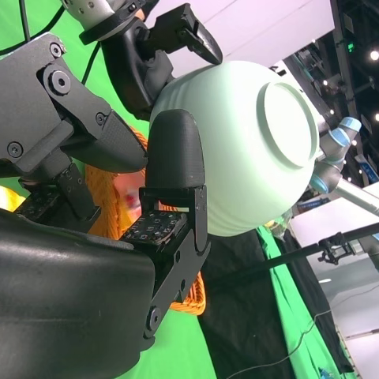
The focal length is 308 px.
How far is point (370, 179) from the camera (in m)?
5.25
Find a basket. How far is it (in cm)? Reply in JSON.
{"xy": [111, 192], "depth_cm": 37.2}
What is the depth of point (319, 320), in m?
1.02
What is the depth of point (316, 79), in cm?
520.0
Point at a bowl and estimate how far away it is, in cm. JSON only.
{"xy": [249, 141], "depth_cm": 27.0}
